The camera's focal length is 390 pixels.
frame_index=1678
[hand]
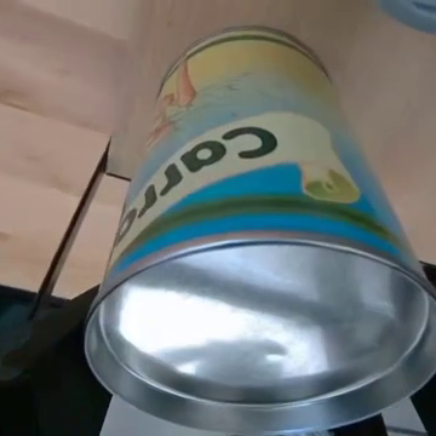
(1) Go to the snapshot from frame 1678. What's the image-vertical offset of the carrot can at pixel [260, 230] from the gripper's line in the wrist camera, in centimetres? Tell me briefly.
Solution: Offset is 3.2 cm up.
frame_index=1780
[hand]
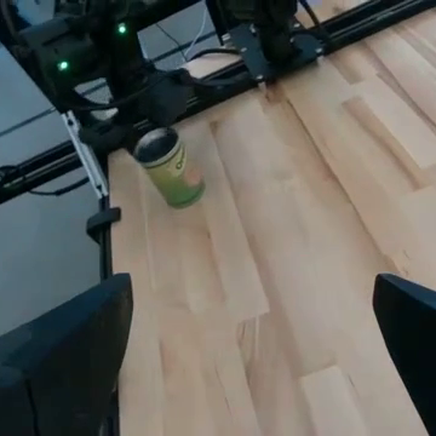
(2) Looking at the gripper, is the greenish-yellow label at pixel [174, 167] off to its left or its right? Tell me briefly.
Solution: Left!
